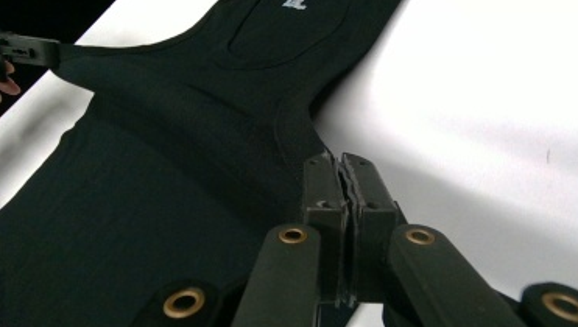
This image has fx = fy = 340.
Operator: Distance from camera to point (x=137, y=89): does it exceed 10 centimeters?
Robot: yep
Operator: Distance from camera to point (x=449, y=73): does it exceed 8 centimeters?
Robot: yep
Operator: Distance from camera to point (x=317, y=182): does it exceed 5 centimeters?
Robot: yep
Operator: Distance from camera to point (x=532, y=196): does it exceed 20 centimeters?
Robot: nope
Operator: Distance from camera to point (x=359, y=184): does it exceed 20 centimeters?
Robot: nope
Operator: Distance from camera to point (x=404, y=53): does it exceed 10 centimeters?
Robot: yep
